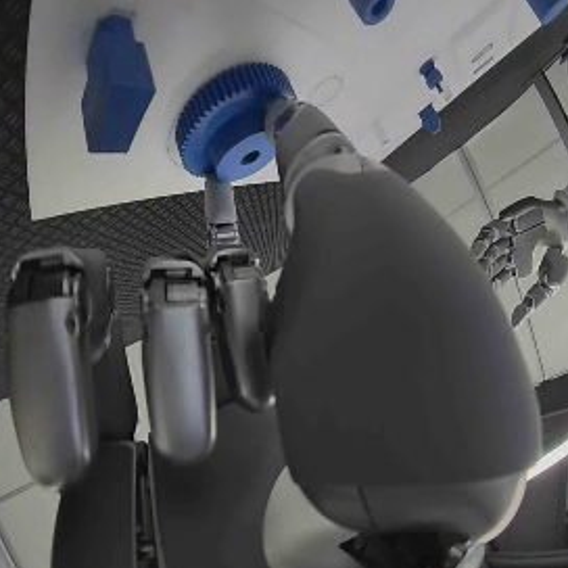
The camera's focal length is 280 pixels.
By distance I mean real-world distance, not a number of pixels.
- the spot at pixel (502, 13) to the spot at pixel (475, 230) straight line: 147.6 cm
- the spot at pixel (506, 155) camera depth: 110.4 cm
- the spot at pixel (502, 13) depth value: 14.5 cm
